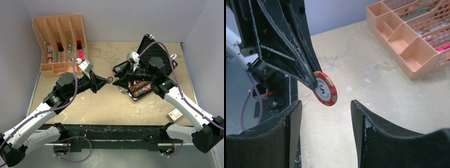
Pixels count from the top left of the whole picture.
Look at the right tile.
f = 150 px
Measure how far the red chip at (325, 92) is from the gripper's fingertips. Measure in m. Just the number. 0.011
